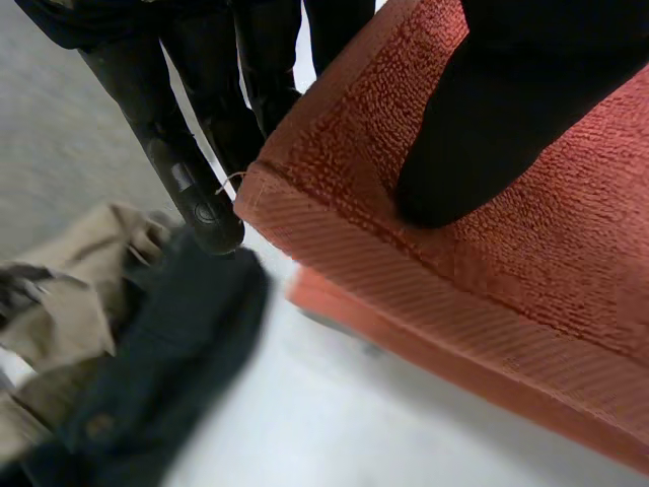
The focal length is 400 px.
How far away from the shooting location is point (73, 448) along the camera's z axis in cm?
25.6

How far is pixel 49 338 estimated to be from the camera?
39.0cm

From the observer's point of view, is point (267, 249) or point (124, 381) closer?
point (124, 381)

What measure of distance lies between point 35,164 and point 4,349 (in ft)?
1.080

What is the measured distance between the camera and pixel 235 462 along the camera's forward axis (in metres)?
0.279

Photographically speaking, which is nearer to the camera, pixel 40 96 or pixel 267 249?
pixel 267 249

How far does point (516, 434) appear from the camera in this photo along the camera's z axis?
6.55 inches

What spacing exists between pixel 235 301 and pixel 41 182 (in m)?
0.459

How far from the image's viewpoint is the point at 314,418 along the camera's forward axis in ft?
0.800

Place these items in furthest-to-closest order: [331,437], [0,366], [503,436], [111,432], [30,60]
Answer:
[30,60] > [0,366] > [111,432] > [331,437] > [503,436]

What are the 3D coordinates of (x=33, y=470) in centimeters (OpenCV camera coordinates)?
(-18.7, 14.4, 25.4)

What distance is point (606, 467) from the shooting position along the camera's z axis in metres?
0.144

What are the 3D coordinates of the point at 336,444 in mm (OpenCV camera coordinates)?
(6, 112, 224)

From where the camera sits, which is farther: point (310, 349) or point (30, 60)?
point (30, 60)

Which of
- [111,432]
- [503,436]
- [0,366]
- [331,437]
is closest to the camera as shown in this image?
[503,436]

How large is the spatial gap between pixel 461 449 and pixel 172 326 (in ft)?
0.622

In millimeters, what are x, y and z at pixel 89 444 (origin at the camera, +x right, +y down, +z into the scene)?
(-157, 132, 262)

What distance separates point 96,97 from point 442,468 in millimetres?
666

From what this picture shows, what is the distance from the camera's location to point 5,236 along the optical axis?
55.9 cm

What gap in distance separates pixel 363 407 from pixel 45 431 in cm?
24.2

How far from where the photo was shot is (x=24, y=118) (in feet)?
1.816

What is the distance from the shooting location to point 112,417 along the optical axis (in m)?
0.266

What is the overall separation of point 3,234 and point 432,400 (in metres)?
0.629
